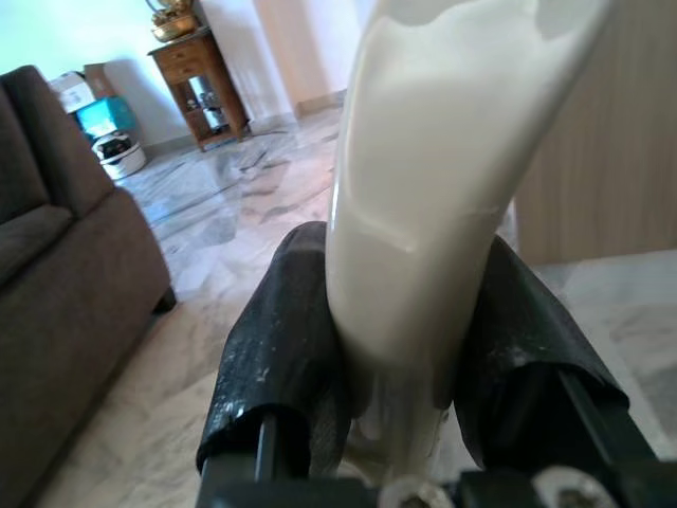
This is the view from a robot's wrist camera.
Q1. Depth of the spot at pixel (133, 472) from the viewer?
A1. 1.018 m or so.

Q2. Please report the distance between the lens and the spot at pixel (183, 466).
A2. 0.988 m, roughly.

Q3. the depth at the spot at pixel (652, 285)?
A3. Somewhere near 0.979 m.

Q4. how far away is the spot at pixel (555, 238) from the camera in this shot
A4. The camera is 1.073 m from the spot at pixel (555, 238).

